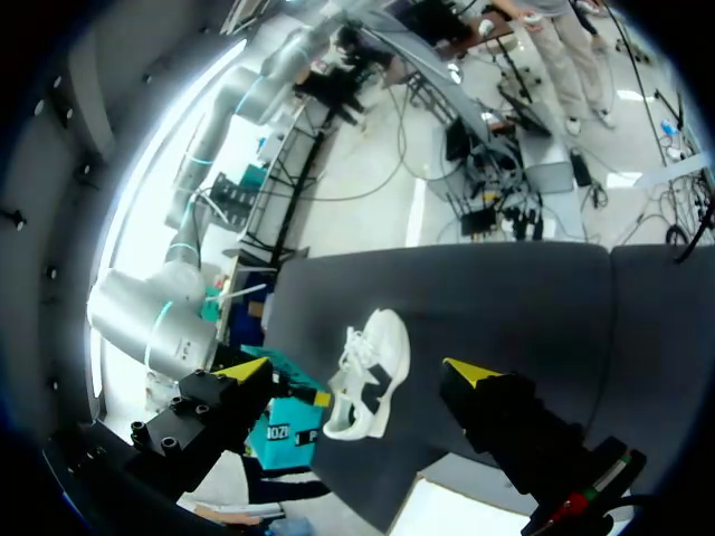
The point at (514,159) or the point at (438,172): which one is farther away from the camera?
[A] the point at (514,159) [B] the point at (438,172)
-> [B]
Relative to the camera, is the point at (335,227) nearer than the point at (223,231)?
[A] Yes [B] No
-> [A]
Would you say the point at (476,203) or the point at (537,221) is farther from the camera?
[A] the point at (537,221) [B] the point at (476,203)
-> [B]
